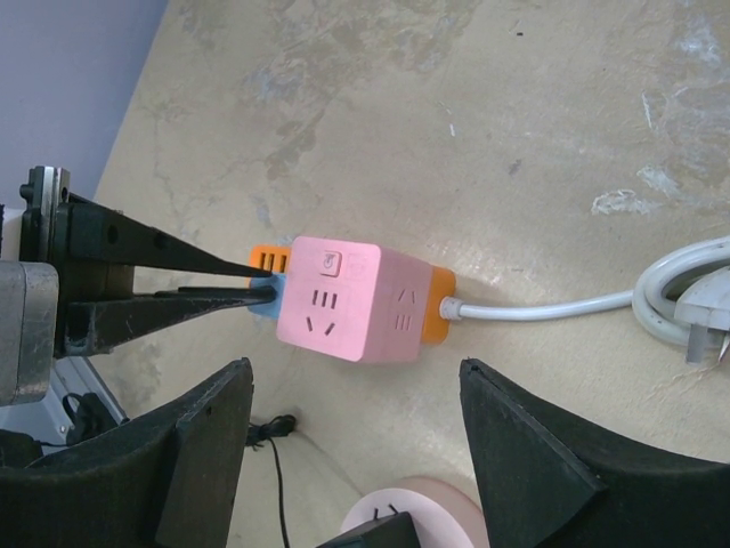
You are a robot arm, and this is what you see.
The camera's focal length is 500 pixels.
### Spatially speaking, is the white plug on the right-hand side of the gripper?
Yes

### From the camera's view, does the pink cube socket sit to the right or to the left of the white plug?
left

